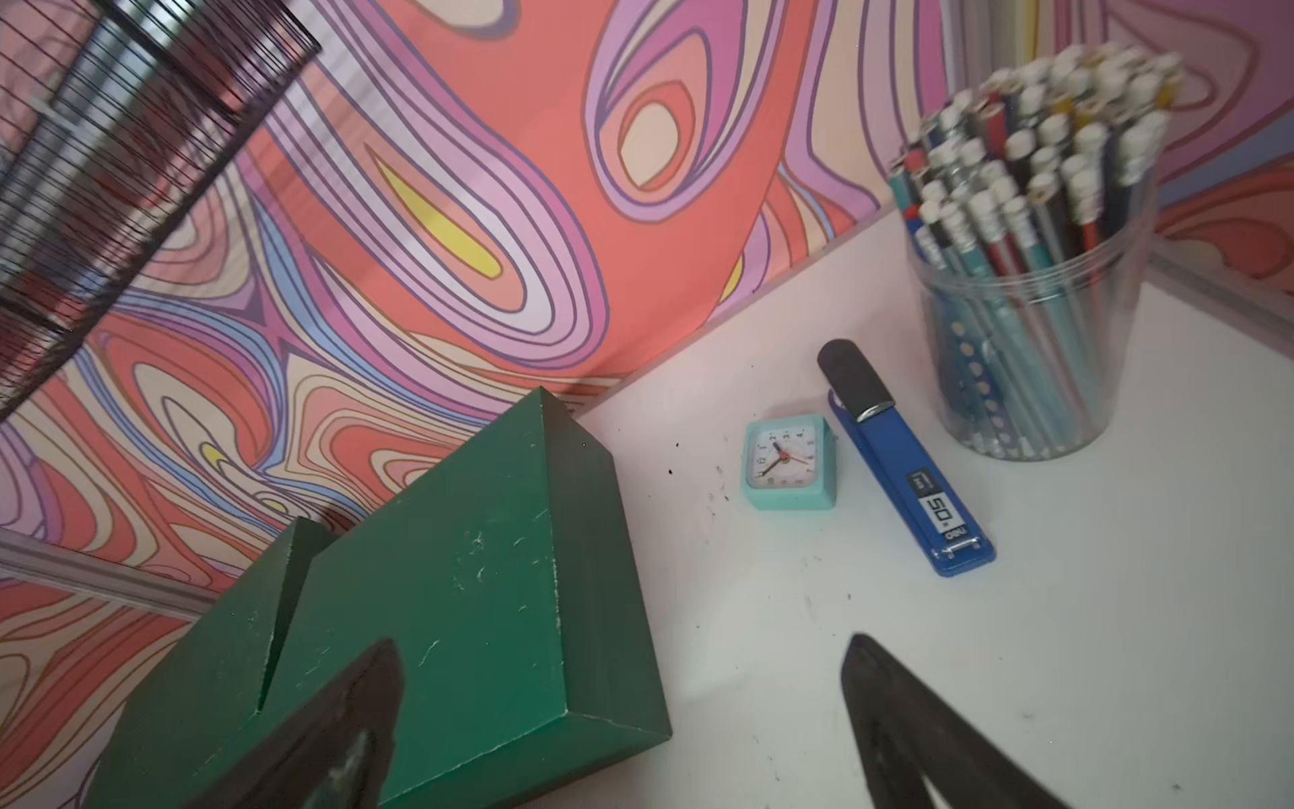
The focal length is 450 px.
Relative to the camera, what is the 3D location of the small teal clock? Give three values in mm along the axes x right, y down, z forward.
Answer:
(121, 42, 337)
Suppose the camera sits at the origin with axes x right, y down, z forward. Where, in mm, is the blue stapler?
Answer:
(185, 73, 254)
